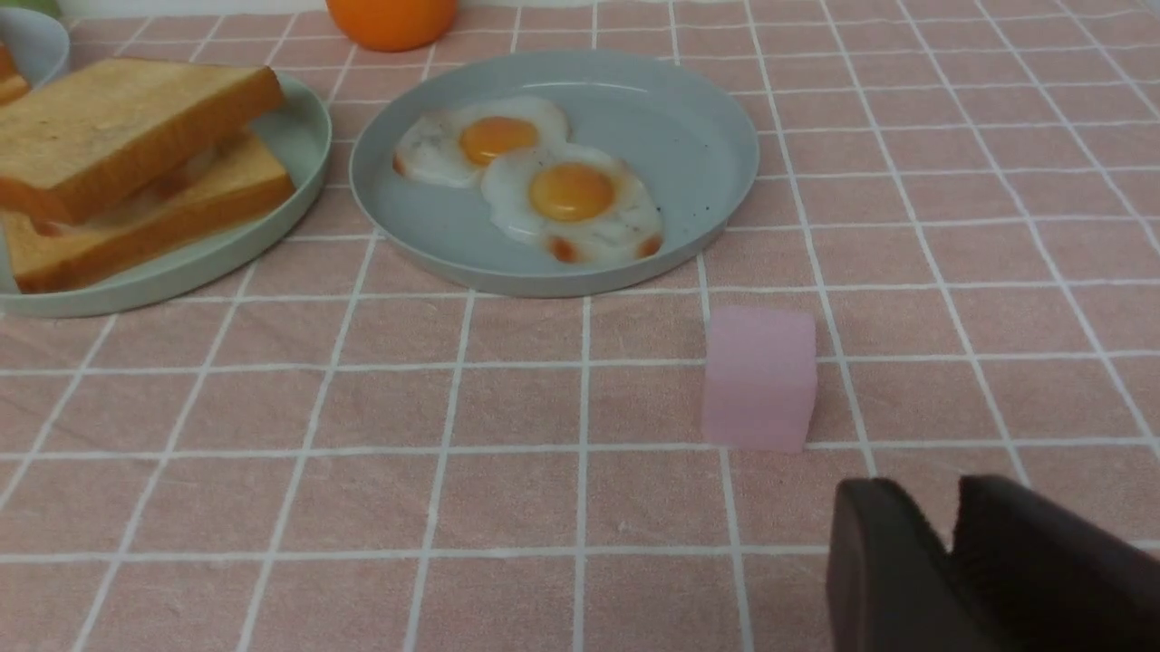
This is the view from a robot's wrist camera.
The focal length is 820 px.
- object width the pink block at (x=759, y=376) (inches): 1.4
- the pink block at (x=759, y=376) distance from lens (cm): 26.2
